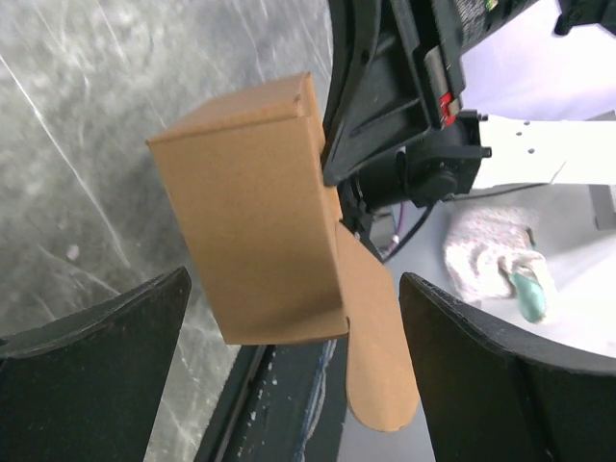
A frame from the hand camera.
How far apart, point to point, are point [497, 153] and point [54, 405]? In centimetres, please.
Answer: 39 centimetres
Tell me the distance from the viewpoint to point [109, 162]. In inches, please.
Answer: 9 inches
